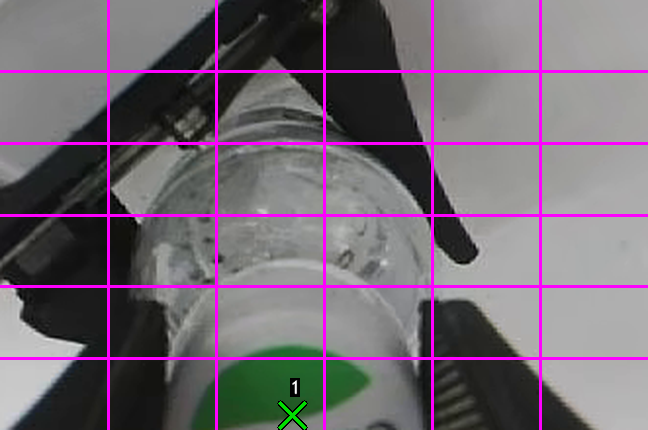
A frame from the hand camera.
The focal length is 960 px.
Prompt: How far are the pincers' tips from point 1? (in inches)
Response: 0.7 inches.

